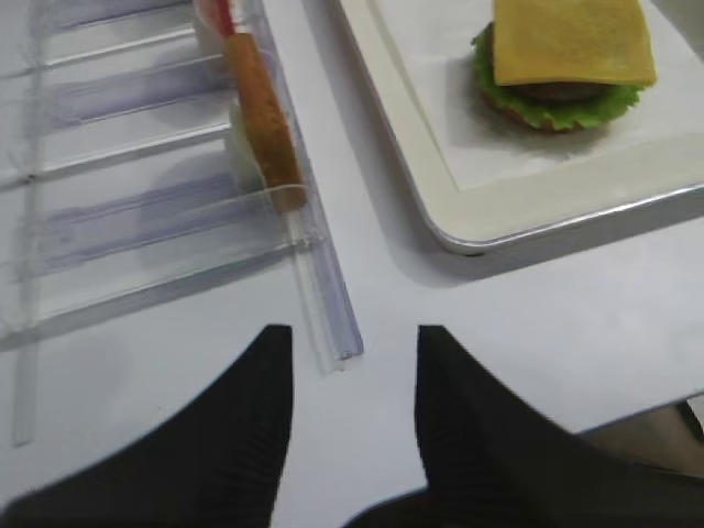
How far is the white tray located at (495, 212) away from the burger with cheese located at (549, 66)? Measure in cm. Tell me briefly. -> approx 9.2 cm
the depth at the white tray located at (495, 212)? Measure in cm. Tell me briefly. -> 32.8 cm, roughly.
